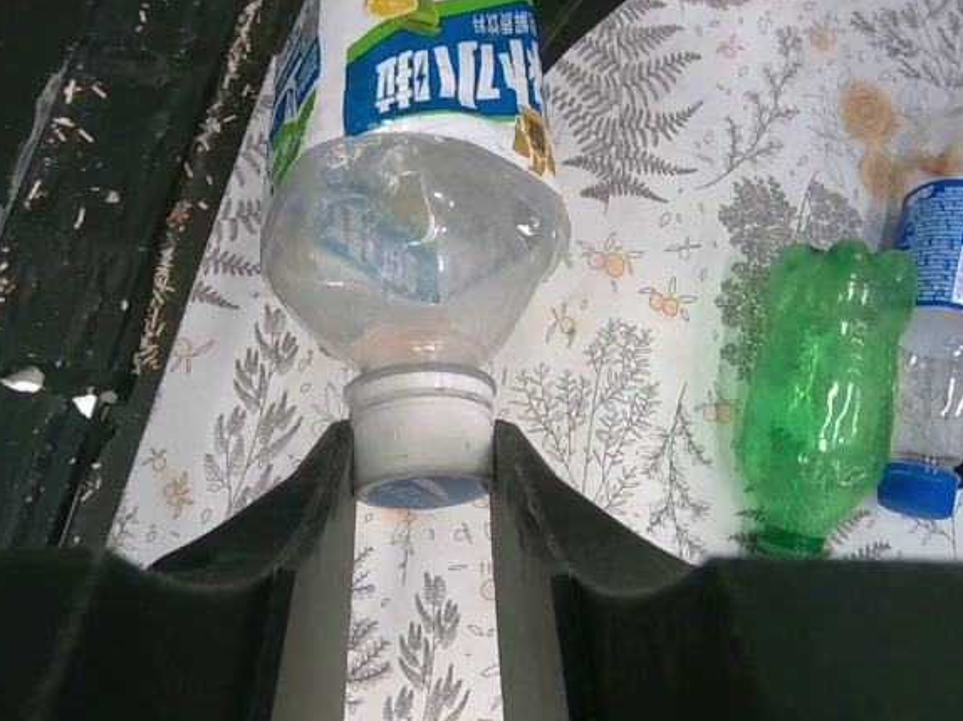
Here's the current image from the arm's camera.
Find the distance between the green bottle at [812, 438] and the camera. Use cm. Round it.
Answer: Roughly 29cm.
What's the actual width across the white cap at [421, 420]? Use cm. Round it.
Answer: Roughly 3cm.
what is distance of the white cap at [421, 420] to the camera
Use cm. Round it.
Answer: Roughly 13cm.
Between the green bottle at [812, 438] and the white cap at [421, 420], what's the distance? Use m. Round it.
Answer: Roughly 0.24m.
